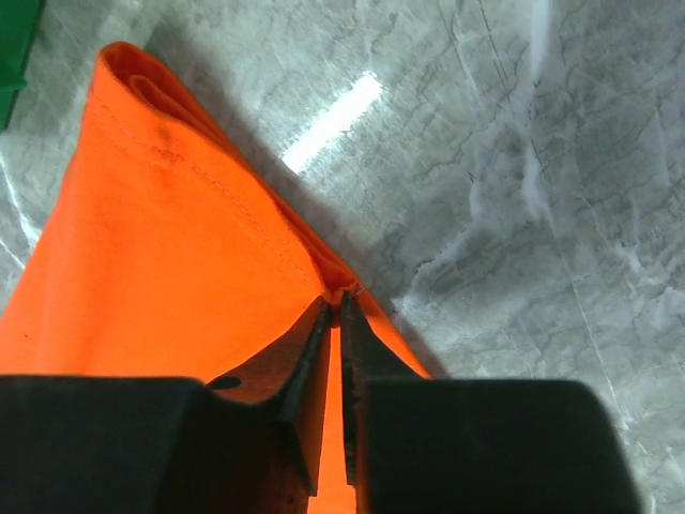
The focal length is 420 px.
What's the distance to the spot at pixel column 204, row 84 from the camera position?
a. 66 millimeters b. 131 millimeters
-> b.
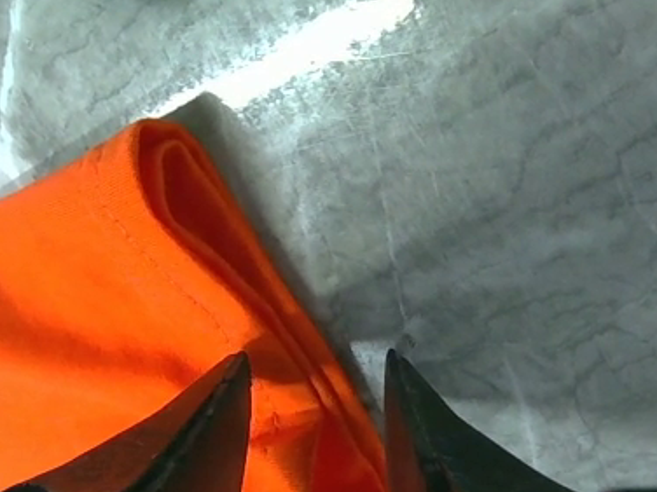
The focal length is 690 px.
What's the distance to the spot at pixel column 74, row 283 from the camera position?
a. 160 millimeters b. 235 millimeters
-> a.
